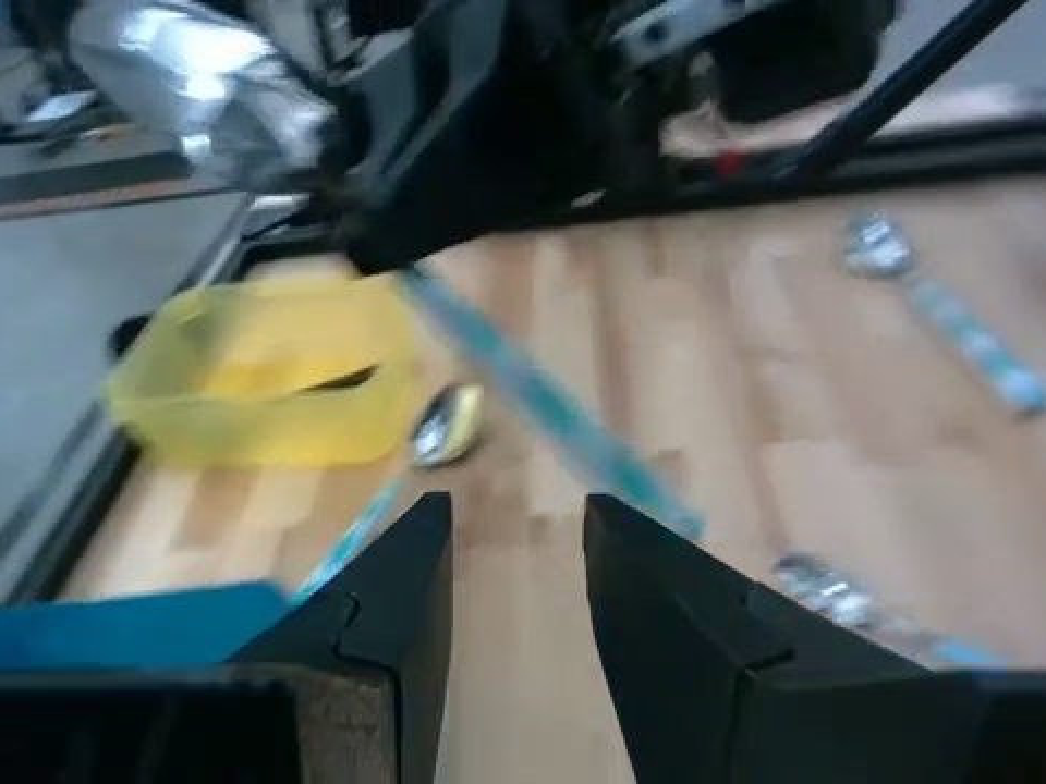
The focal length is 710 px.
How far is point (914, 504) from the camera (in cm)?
35.2
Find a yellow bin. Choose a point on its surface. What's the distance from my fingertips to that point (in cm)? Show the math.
Where the fingertips would meet: pixel (520, 521), depth ≈ 11.0 cm
Yellow bin: pixel (271, 401), depth ≈ 41.7 cm
Ahead = object depth − fingertip depth = 41.7 − 11.0 = 30.7 cm
Right of the fingertips ≈ -11.9 cm
Down from the fingertips ≈ -1.7 cm
Straight-line distance = √(ahead² + right² + down²) = √(30.7² + (-11.9)² + (-1.7)²) = 33.0 cm
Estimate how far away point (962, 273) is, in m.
0.479
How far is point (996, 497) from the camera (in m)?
0.347
